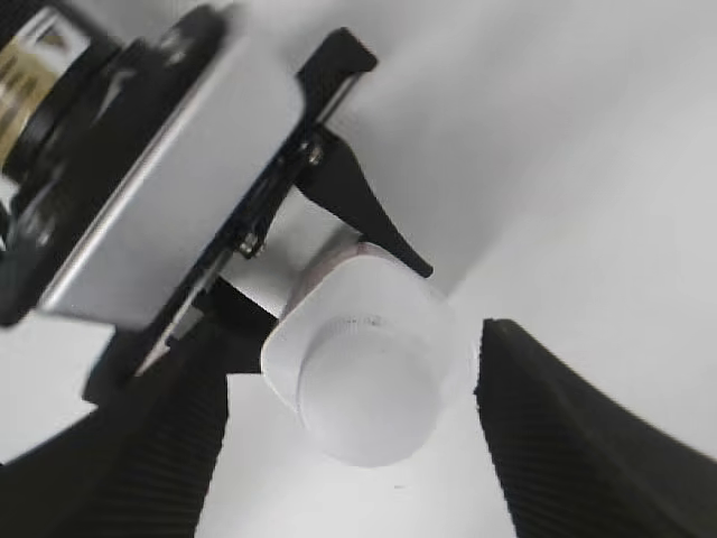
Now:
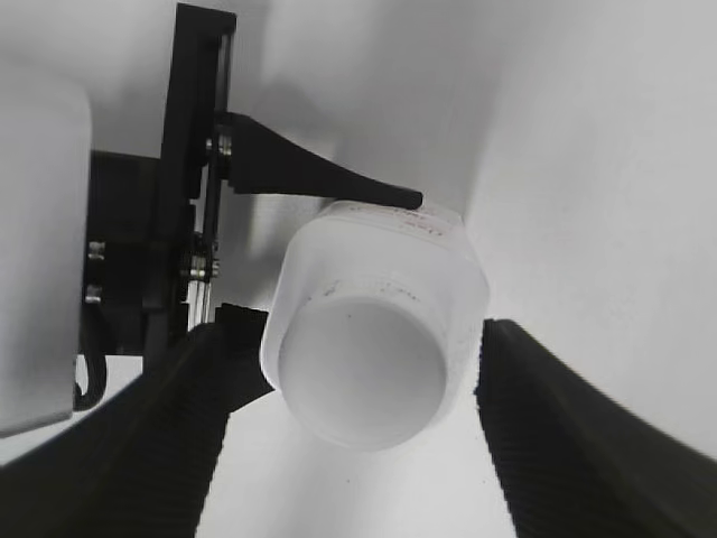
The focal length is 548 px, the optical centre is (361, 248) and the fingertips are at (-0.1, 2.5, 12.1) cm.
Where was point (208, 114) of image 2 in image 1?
[310, 120]
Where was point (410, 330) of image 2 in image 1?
[418, 371]
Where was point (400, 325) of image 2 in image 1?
[410, 368]
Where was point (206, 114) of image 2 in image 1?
[310, 119]
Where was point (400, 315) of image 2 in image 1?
[412, 359]
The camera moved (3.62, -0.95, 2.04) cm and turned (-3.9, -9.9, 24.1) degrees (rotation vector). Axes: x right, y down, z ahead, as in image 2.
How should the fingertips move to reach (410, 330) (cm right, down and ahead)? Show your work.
Same point in image 1: (418, 371)
Lens distortion: small
With the camera's turn undone = (418, 371) rotated by (3.9, 9.9, -24.1) degrees = (552, 283)
Shift in x = 552 - 410 = 142 px
Pixels from centre = 552 - 361 = 191 px
Depth = (focal length * move right - pixels from centre * move ahead) / shift = (548 * 3.62 - 191 * 2.04) / 142 = (1983.76 - 389.64) / 142 = 1594.12 / 142 = 11.2 cm
Right of the camera = (x - centre x) * depth / focal length = (410 - 361) * 11.2 / 548 = 1.0 cm
Down from the camera = (y - centre y) * depth / focal length = (330 - 248) * 11.2 / 548 = 1.7 cm
Offset = (right, down, depth) - fingertips = (1.0, 1.7, 11.2) - (-0.1, 2.5, 12.1) = (1.1, -0.8, -0.9) cm
Between the fingers? maybe
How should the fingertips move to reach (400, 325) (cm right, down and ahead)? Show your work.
Same point in image 1: (410, 368)
Lens distortion: small
With the camera's turn undone = (410, 368) rotated by (3.9, 9.9, -24.1) degrees = (543, 283)
Shift in x = 543 - 400 = 143 px
Pixels from centre = 543 - 361 = 182 px
Depth = (focal length * move right - pixels from centre * move ahead) / shift = (548 * 3.62 - 182 * 2.04) / 143 = (1983.76 - 371.28) / 143 = 1612.48 / 143 = 11.3 cm
Right of the camera = (x - centre x) * depth / focal length = (400 - 361) * 11.3 / 548 = 0.8 cm
Down from the camera = (y - centre y) * depth / focal length = (325 - 248) * 11.3 / 548 = 1.6 cm
Offset = (right, down, depth) - fingertips = (0.8, 1.6, 11.3) - (-0.1, 2.5, 12.1) = (0.9, -0.9, -0.8) cm
Between the fingers? maybe
